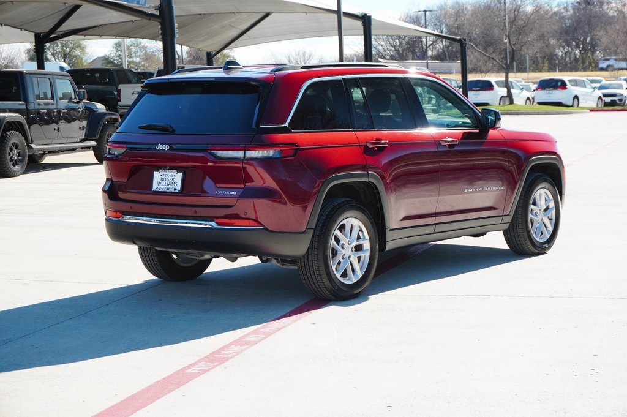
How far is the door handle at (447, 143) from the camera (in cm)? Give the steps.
Edge pixels: (439, 139), (457, 145)
True span: about 15.7 cm
Apparent span = sqrt((457 - 439)^2 + (145 - 139)^2) = 19 px
Focal length: about 1270 px
Depth = focal length * true span / apparent span = 1270 * 15.7 / 19 = 1049.4 cm
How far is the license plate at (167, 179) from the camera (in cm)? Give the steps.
Edge pixels: (152, 181), (182, 181)
True span: about 22.4 cm
Apparent span = 182 - 152 = 30 px
Depth = focal length * true span / apparent span = 1270 * 22.4 / 30 = 948.3 cm
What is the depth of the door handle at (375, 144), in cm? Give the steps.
Edge pixels: (366, 145), (388, 142)
True span: about 17.7 cm
Apparent span = sqrt((388 - 366)^2 + (145 - 142)^2) = 22 px
Depth = focal length * true span / apparent span = 1270 * 17.7 / 22 = 1021.8 cm
